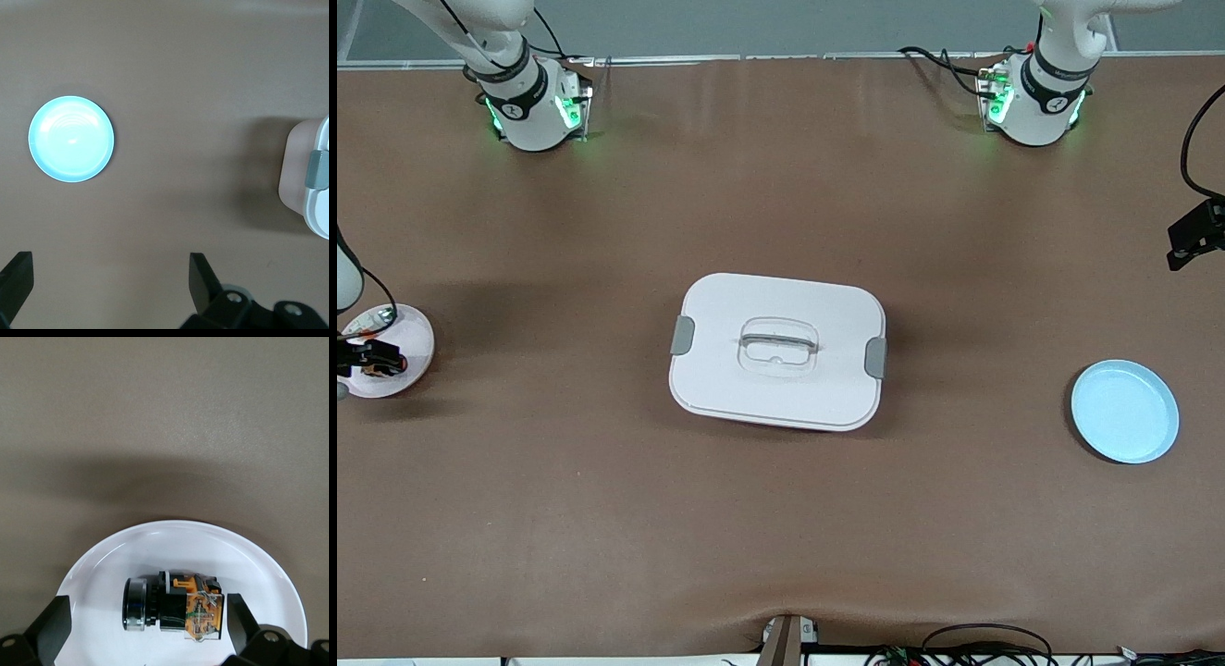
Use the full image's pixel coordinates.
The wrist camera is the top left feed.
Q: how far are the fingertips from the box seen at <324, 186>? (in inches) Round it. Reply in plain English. That's about 17 inches.
